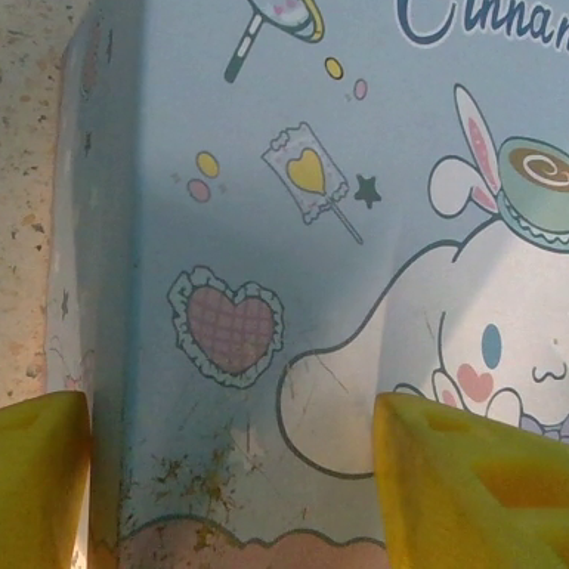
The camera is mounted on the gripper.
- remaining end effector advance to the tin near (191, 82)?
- Approximately 2.1 centimetres.
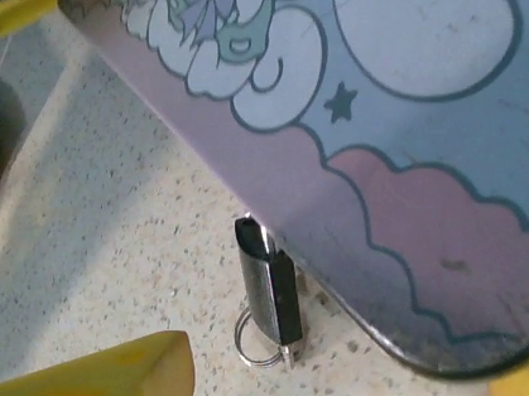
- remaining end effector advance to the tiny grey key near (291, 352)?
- Approximately 5.1 centimetres.
